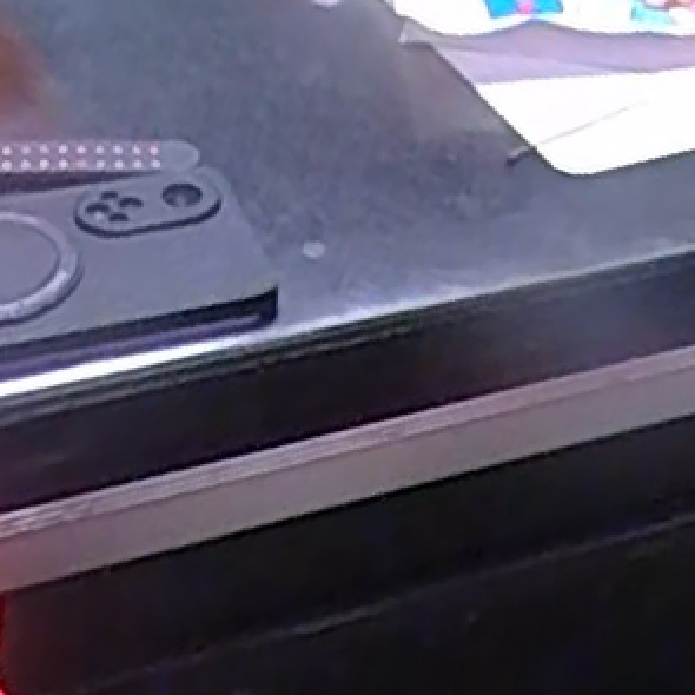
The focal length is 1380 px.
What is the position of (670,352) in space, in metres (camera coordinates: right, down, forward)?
(0.117, 0.002, 0.510)

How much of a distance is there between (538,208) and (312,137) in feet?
0.293

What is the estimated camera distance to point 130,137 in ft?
1.711

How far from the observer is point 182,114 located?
1.775 ft

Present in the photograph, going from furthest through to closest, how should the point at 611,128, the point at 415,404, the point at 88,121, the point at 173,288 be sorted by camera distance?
the point at 611,128
the point at 88,121
the point at 415,404
the point at 173,288

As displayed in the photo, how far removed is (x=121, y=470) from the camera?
443 mm

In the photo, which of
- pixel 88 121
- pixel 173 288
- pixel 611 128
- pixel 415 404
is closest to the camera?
pixel 173 288

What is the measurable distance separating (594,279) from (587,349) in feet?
0.092

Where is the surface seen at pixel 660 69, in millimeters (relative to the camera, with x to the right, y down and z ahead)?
(130, -116, 579)

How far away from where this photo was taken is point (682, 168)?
525 millimetres

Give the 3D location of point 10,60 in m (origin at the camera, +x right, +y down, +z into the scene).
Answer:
(-0.144, -0.123, 0.580)

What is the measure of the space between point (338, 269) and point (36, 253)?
0.098 metres

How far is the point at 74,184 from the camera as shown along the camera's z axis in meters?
0.478

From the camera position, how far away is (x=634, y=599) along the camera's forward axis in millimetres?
663

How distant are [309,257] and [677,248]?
128mm

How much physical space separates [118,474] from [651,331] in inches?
7.68

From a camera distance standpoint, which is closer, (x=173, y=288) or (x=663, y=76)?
(x=173, y=288)

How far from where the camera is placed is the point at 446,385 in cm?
47.8

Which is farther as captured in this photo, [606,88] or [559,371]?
[606,88]

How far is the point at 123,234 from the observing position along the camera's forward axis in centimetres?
45.1

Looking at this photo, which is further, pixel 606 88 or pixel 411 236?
pixel 606 88

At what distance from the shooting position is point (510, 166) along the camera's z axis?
515mm

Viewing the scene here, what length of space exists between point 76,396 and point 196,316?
45 mm
